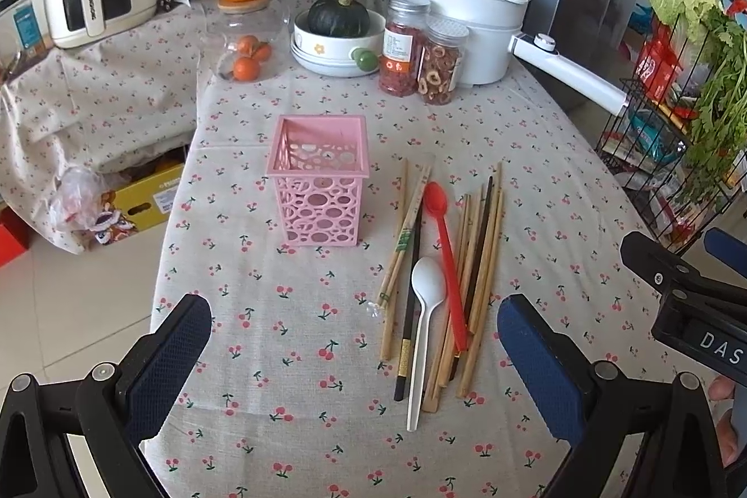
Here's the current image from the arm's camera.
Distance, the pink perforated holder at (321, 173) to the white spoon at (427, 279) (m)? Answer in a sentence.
The 3D distance between the pink perforated holder at (321, 173) and the white spoon at (427, 279) comes to 0.131 m.

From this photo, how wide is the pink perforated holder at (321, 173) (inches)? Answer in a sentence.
For the pink perforated holder at (321, 173), the width is 2.7 in.

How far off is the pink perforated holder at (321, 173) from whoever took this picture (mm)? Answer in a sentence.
The camera sees the pink perforated holder at (321, 173) at a depth of 250 mm.

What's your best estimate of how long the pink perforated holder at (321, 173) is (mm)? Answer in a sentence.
Measured along its longest side, the pink perforated holder at (321, 173) is about 118 mm.

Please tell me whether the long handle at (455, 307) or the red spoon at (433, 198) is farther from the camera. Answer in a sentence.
Between the red spoon at (433, 198) and the long handle at (455, 307), the one that lies farther from the camera is the red spoon.

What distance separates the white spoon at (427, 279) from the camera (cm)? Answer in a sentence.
The white spoon at (427, 279) is at a depth of 29.0 cm.

